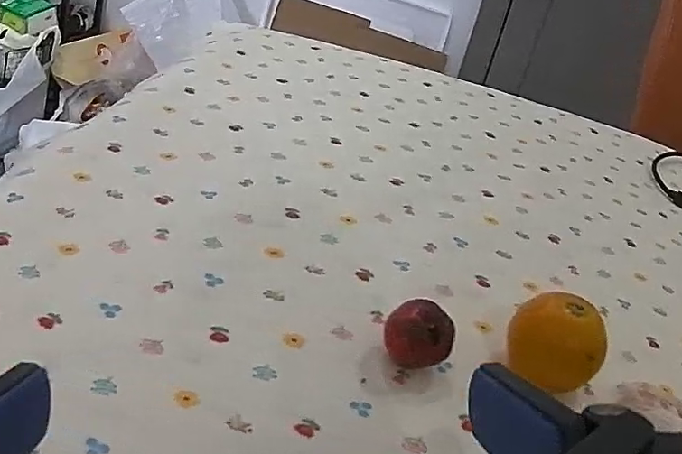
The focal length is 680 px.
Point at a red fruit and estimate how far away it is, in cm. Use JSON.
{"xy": [417, 327], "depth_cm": 22.0}
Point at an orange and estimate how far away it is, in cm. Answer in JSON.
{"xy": [558, 331], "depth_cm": 21.8}
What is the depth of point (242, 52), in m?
0.462
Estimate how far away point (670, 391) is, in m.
0.242
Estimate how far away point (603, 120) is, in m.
1.620
